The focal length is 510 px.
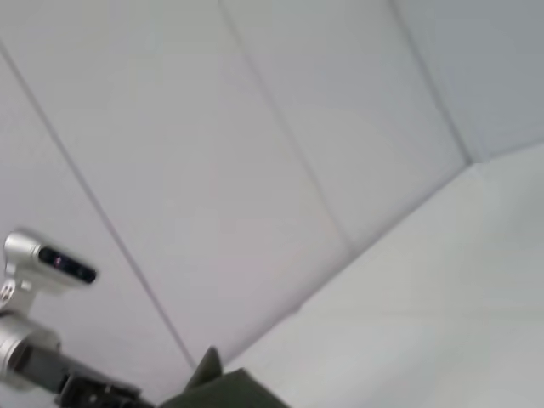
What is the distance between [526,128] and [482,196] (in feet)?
0.826

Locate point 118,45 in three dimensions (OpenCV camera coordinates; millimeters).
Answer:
(-275, -280, 902)

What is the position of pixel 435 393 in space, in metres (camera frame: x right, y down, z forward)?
(0.146, 0.172, 0.478)

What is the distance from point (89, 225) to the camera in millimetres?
832

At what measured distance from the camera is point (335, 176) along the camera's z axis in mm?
1061

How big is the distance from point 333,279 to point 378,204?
22.4 cm

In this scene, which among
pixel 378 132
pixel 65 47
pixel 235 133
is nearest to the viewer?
pixel 65 47

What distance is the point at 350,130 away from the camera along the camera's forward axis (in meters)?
1.096

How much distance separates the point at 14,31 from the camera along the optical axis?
2.720ft

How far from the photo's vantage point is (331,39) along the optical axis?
1.104m

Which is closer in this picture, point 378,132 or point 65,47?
point 65,47

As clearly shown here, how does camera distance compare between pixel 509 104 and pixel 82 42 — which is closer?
pixel 82 42

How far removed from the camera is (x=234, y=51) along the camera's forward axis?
3.283 ft

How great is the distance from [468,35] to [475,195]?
0.358m

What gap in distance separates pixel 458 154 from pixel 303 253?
0.483m

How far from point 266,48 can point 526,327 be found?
2.416ft

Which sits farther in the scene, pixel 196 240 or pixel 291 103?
pixel 291 103

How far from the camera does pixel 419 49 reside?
118.9 centimetres

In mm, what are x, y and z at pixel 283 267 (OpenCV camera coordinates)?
(13, 115, 972)

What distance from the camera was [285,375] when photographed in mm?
696

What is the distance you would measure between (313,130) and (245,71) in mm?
180

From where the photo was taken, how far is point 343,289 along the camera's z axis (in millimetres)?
883

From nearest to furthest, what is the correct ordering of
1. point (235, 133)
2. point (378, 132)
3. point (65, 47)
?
point (65, 47), point (235, 133), point (378, 132)
